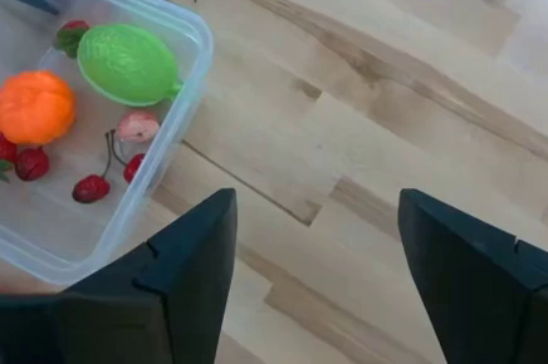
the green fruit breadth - 66 mm.
